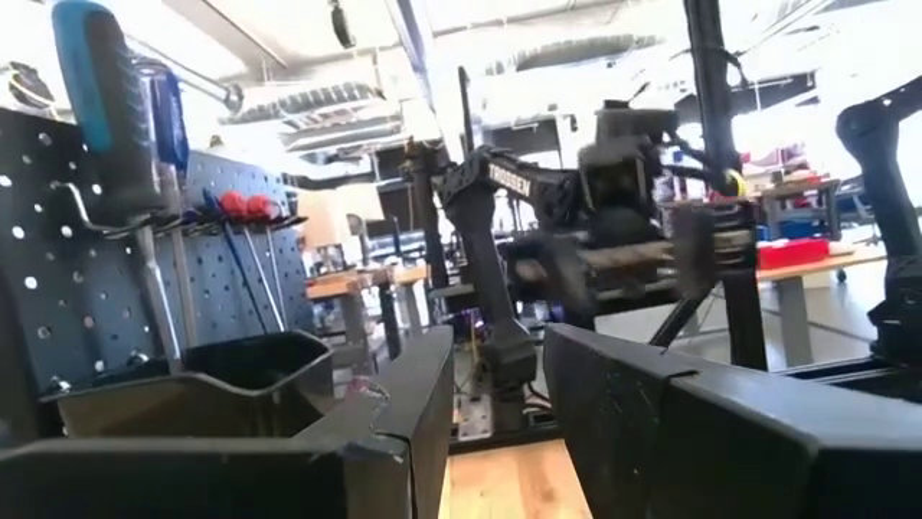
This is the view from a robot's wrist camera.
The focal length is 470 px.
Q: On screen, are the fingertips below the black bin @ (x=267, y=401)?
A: no
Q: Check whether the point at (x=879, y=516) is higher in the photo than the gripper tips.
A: no
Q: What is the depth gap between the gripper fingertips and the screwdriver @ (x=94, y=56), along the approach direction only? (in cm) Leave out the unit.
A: 18.0
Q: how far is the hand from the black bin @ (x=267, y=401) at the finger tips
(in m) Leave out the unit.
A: 0.147
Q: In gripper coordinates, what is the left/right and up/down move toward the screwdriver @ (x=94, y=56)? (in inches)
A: left by 8.4, up by 3.0
